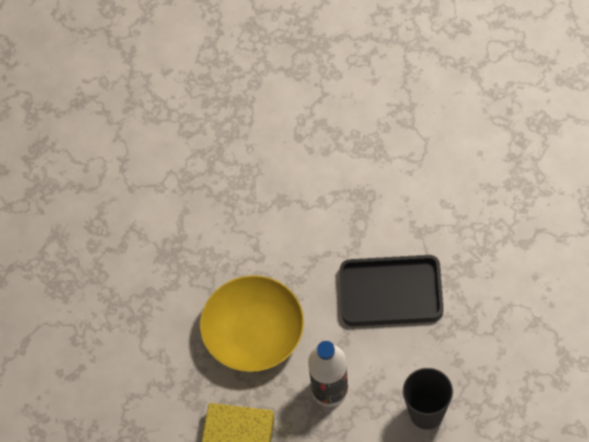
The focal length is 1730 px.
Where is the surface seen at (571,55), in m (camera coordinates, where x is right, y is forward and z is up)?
(0.532, 3.314, 0.317)

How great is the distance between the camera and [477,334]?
3.071 meters

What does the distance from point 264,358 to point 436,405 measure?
0.315m

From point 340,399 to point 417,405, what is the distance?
13.4 cm

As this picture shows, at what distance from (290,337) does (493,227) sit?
43.0 cm

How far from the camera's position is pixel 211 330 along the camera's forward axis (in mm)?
3077

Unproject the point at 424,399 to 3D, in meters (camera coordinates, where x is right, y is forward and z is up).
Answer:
(0.227, 3.019, -0.311)

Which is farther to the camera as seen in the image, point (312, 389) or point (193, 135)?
point (193, 135)

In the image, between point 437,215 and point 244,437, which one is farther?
point 437,215

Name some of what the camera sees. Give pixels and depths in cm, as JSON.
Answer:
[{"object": "tray", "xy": [391, 290], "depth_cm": 311.5}, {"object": "bowl", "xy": [251, 323], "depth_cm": 310.0}]

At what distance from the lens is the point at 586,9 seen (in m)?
3.358

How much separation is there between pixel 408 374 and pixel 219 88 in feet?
2.252

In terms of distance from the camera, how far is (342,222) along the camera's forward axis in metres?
3.184

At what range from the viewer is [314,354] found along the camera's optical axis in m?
2.907

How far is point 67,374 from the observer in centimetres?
308.1

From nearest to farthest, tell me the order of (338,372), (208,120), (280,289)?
(338,372) < (280,289) < (208,120)

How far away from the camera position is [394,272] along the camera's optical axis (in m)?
3.130

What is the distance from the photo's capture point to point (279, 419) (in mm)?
3021
